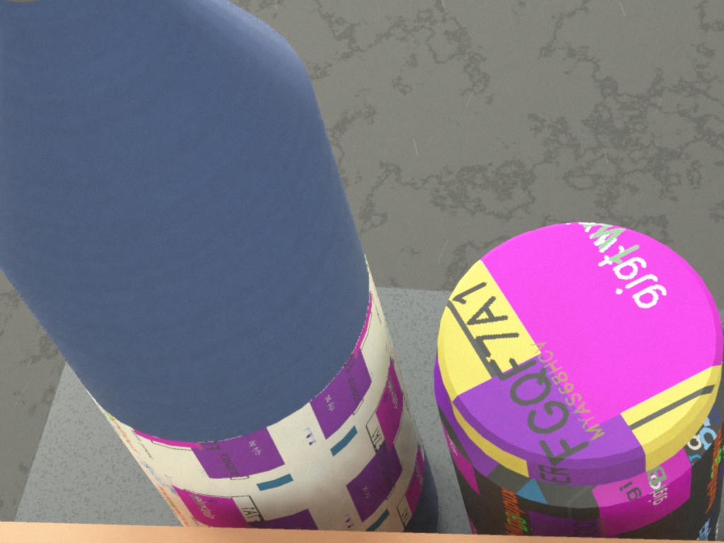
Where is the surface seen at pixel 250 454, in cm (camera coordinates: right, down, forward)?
(-3.1, 5.0, 38.9)

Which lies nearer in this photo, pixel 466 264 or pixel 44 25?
pixel 44 25

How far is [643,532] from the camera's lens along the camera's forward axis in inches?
16.14

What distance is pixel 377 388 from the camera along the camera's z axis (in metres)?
0.415

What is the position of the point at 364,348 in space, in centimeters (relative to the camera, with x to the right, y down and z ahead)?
(0.1, 2.2, 39.6)

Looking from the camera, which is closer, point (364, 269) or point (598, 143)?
point (364, 269)

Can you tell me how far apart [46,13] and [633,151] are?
1.155m

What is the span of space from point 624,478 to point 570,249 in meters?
0.069

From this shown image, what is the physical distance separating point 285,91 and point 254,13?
127.6 centimetres

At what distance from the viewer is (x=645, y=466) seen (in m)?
0.382

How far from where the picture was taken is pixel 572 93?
4.719 feet

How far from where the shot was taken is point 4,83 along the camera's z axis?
29.8cm

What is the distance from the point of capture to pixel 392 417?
17.17 inches

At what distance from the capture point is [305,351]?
364 mm

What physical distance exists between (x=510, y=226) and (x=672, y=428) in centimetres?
99.4

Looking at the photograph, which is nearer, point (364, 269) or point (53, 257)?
point (53, 257)

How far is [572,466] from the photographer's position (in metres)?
0.377
